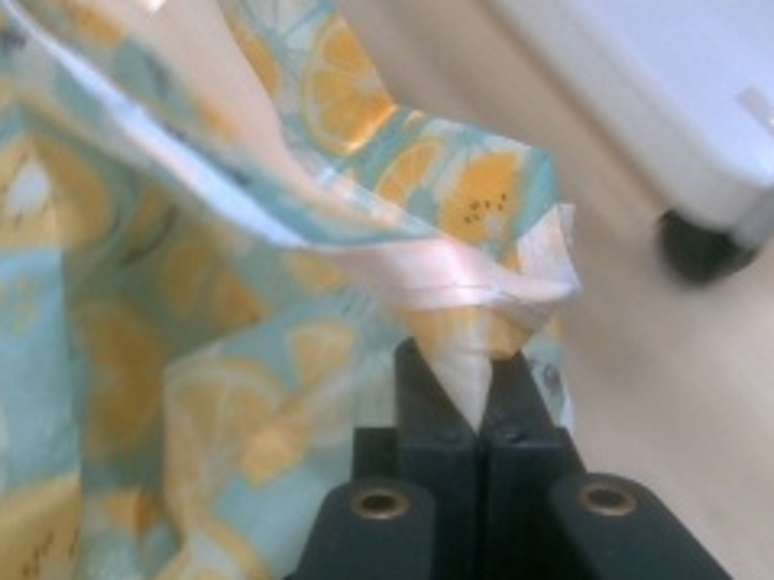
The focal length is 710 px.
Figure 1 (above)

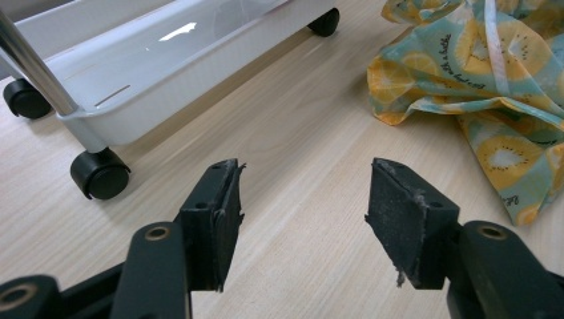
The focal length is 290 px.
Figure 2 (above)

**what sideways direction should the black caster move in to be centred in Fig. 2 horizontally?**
right

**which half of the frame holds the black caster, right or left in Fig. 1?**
right

